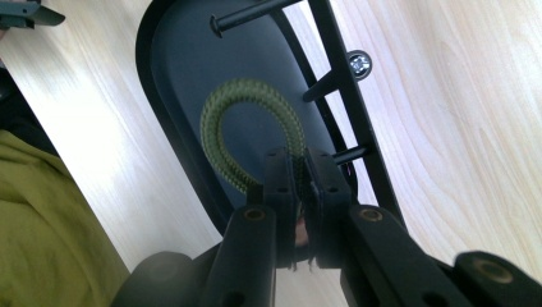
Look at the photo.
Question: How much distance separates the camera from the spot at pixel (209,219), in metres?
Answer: It's roughly 0.314m from the lens.

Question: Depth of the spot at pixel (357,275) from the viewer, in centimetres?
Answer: 6.9cm, roughly.

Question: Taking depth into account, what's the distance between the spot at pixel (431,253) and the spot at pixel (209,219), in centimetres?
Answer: 25.7cm or so.

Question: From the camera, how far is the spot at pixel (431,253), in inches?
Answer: That's 12.4in.

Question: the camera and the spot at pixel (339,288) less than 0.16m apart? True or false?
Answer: false

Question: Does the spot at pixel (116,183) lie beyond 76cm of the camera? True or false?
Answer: false

